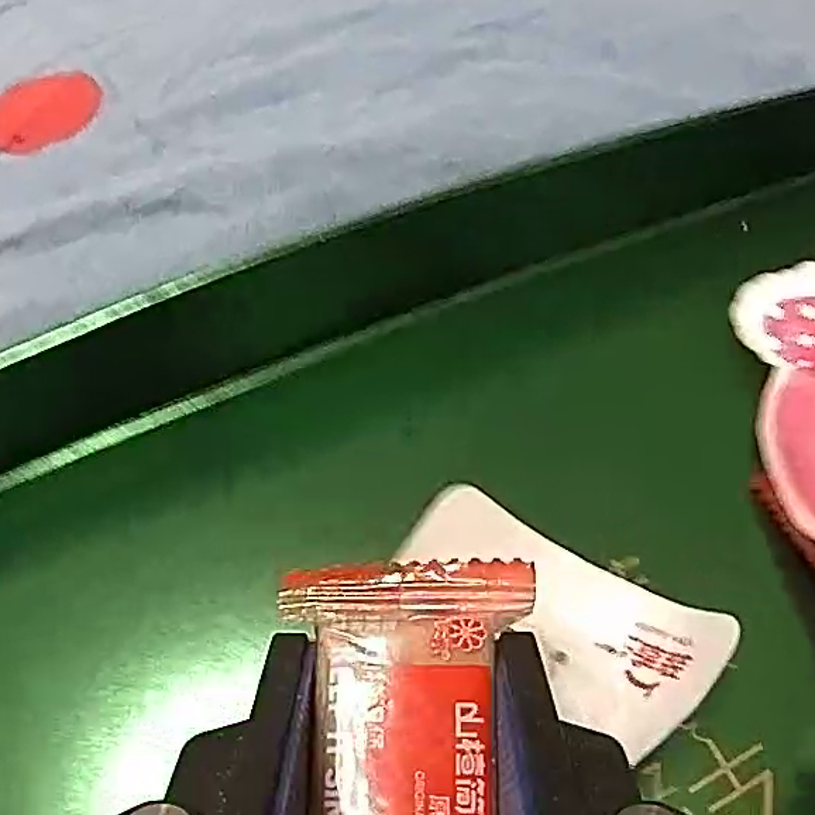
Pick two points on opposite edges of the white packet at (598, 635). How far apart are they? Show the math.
Physical span ≈ 5.9 cm
Opposite edges: (420, 519), (701, 702)
Span in pixels = √((701 - 420)² + (702 - 519)²) = 335 px
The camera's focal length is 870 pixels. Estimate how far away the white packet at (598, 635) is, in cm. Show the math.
Depth = focal length × physical span / span in pixels = 870 × 5.9 / 335 = 15.3 cm
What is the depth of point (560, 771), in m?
0.085
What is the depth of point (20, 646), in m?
0.152
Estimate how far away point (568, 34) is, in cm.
26.1
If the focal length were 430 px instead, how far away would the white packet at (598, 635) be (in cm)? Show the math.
Depth = focal length × physical span / span in pixels = 430 × 5.9 / 335 = 7.6 cm
